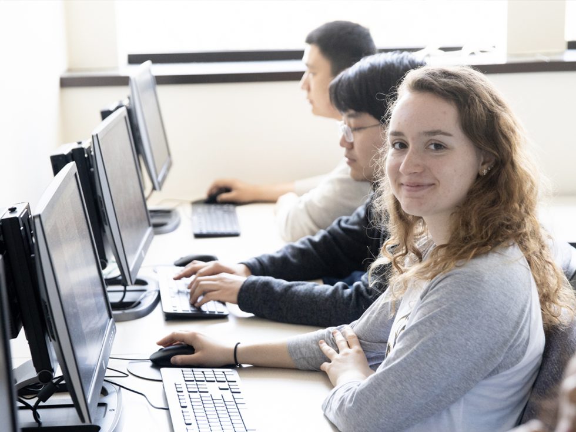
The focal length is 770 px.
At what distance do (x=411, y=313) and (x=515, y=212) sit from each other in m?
0.24

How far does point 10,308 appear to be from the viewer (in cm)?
112

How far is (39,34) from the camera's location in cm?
261

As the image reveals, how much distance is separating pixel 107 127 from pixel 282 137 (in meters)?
1.39

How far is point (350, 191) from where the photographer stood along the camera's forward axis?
2.27 m

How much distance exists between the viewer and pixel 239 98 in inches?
120

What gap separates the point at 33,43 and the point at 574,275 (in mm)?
1881

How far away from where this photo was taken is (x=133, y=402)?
4.57 feet

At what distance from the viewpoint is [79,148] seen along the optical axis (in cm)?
165

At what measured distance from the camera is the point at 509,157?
125cm

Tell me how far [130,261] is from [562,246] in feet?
3.08

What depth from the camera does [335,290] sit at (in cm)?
175

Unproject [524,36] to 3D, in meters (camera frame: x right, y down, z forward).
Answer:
(0.98, -0.74, 3.17)

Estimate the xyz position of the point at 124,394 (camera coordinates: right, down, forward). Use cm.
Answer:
(-30, 33, 142)

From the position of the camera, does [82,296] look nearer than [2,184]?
Yes

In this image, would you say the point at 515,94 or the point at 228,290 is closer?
the point at 228,290

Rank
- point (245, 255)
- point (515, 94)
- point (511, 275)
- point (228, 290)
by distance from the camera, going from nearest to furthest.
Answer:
point (511, 275) → point (228, 290) → point (245, 255) → point (515, 94)

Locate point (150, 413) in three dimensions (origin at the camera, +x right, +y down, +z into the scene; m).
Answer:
(-0.24, 0.35, 1.35)

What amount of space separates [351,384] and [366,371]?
0.11 m

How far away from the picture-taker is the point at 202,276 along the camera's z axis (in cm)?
191

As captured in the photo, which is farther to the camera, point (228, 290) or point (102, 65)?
point (102, 65)

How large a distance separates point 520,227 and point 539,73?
196cm

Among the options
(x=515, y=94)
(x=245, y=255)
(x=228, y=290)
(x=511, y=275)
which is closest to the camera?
(x=511, y=275)
